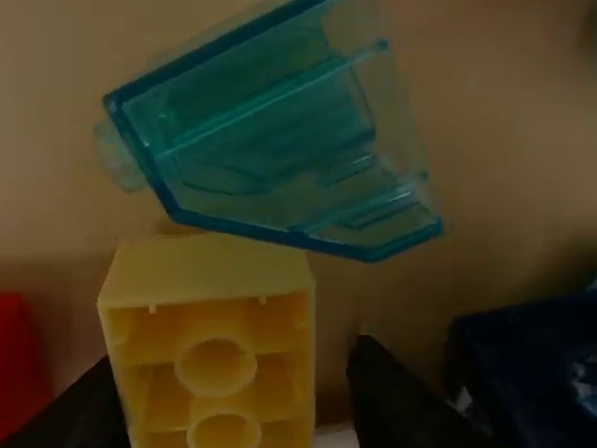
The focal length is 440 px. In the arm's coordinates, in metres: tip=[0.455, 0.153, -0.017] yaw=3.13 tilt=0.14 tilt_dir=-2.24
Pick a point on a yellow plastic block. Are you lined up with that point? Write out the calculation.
Yellow plastic block: at (215, 350)
Going straight down, the gripper lands at: (247, 361)
Offset right in the picture ≈ -0.006 m
Offset up in the picture ≈ 0.017 m
Picture right, in the arm's axes = (cos(yaw), sin(yaw)) = (cos(3.13), sin(3.13)) = (-1.000, 0.012)
Picture up, in the arm's axes = (-sin(yaw), cos(yaw)) = (-0.012, -1.000)
Move = offset right × picture right + offset up × picture up = -0.006 × (-1.000, 0.012) + 0.017 × (-0.012, -1.000) = (0.006, -0.017) m
Target = tip + move = (0.455, 0.153) + (0.006, -0.017) = (0.461, 0.136) m
Length of the move = √(0.006² + (-0.017)²) = 0.018 m
Lined up (within 0.02 m)? 0.018 < 0.02, so yes
